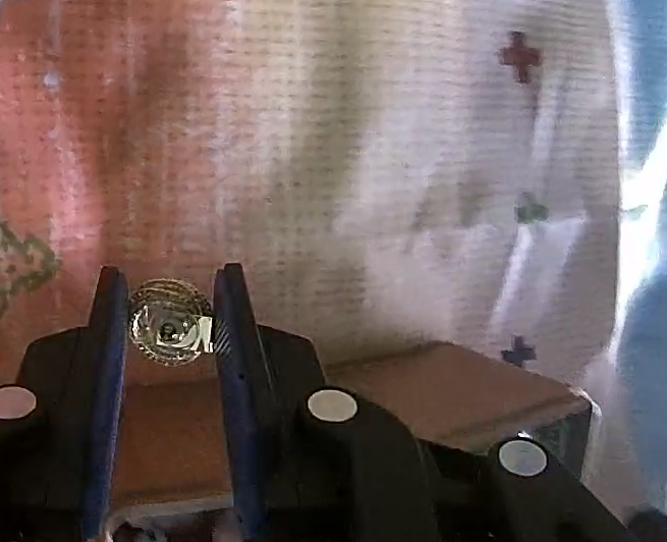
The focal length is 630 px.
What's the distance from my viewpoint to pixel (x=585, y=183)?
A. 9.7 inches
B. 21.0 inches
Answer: A. 9.7 inches
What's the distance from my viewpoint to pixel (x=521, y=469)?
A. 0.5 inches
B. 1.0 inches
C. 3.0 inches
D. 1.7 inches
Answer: C. 3.0 inches
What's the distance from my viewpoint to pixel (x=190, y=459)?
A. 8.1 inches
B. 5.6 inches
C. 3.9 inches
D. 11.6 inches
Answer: B. 5.6 inches
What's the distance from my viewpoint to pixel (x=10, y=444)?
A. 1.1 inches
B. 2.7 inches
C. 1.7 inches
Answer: B. 2.7 inches
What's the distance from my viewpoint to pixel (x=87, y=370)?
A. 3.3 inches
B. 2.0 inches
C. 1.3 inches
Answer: A. 3.3 inches
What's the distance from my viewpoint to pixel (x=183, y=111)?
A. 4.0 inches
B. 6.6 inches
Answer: B. 6.6 inches
